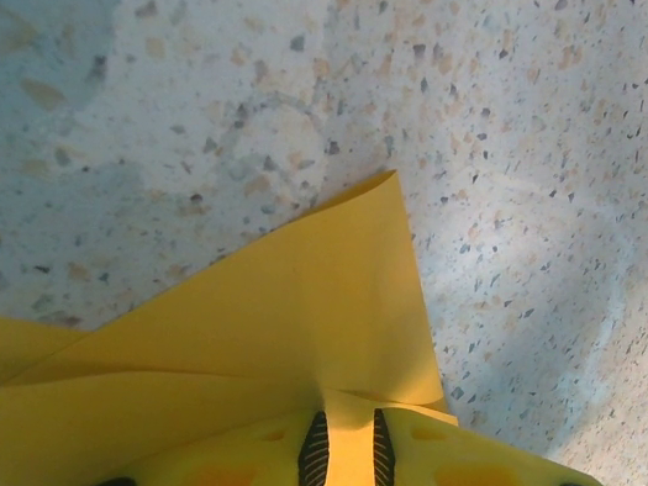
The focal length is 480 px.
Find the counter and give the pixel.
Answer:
[537, 105]

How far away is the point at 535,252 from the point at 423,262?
0.125 feet

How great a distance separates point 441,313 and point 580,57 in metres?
0.06

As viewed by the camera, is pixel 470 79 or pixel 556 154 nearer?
pixel 470 79

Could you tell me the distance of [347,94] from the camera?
0.235 ft

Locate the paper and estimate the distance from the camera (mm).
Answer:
(267, 328), 75 mm

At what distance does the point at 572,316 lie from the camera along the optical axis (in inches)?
5.41

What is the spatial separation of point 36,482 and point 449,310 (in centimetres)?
7.8

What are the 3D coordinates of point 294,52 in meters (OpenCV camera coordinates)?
(-0.004, -0.026, 0.065)

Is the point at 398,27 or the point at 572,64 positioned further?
the point at 572,64

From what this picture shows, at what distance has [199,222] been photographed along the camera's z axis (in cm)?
6.6

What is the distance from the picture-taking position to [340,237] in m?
0.08

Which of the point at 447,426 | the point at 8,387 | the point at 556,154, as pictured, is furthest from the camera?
the point at 556,154

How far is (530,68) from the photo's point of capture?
0.09 meters

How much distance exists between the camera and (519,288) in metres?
0.12

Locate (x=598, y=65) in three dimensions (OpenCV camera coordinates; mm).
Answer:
(60, -39, 103)

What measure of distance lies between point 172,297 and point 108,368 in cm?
1.2

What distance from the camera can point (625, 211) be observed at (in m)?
0.13

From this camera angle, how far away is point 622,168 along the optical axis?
125 millimetres
